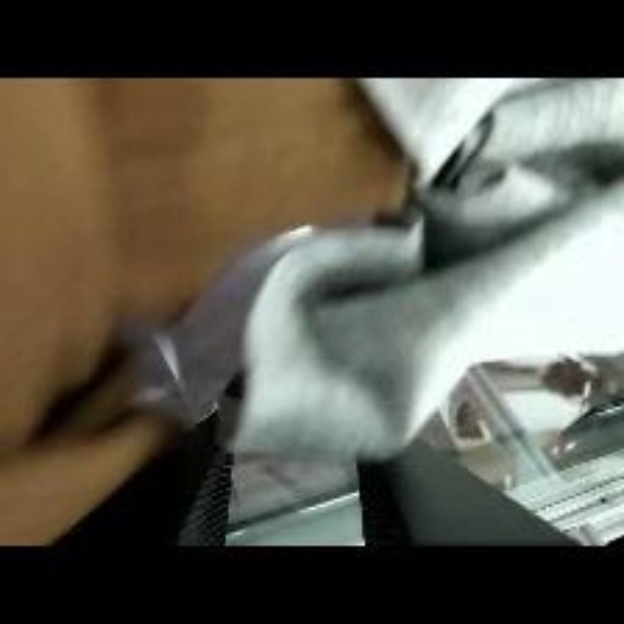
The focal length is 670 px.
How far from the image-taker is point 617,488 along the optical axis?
527mm

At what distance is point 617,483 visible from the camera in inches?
20.70
